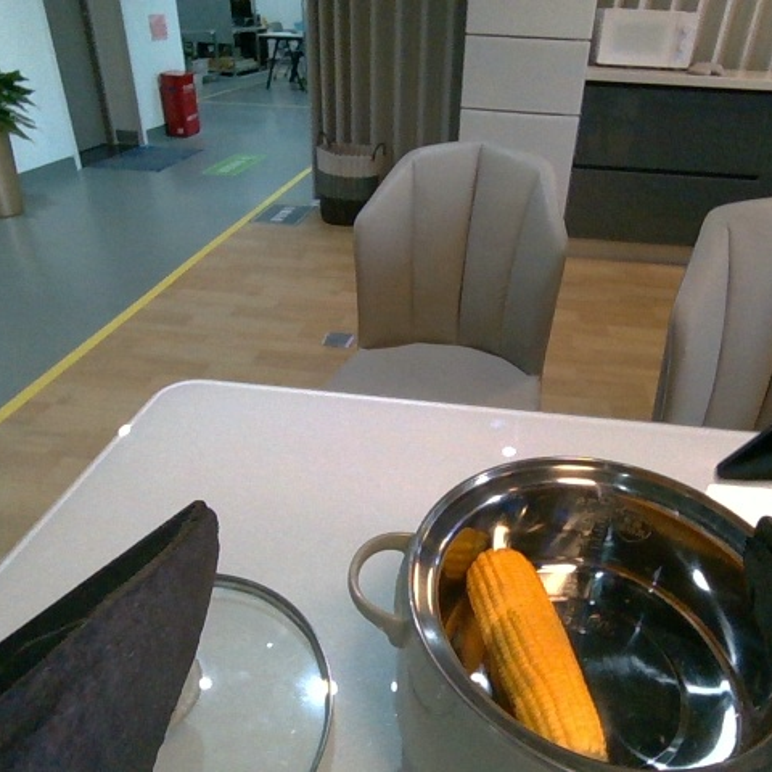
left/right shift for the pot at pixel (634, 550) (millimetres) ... 145 right
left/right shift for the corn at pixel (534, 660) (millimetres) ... 61 right
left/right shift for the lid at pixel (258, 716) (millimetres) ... 122 left
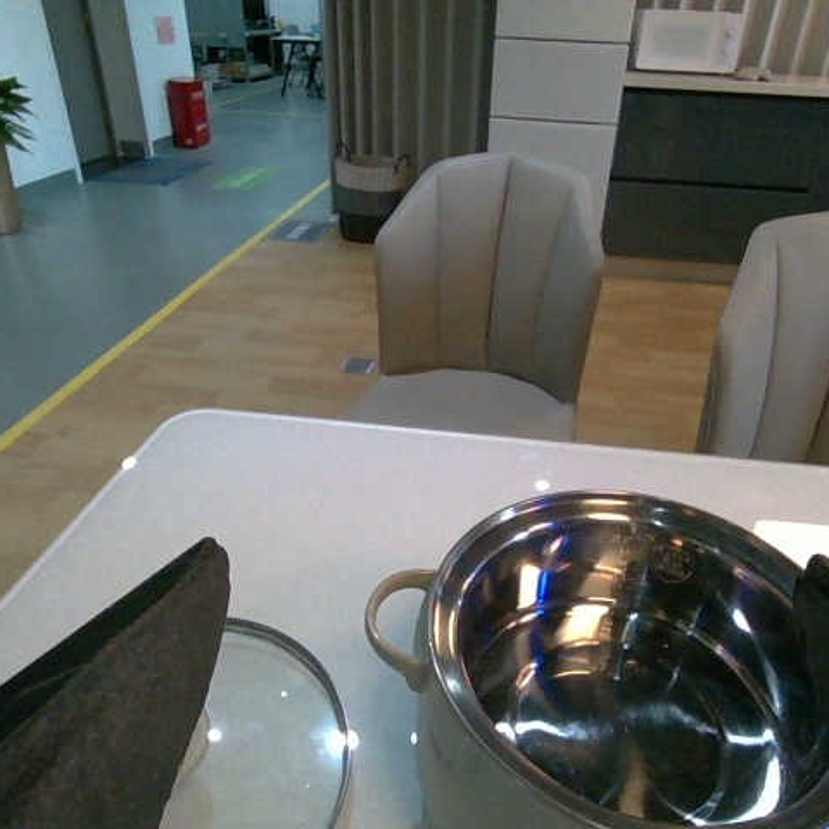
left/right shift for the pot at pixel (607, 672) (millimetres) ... 101 right
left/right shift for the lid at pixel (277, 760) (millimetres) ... 120 left
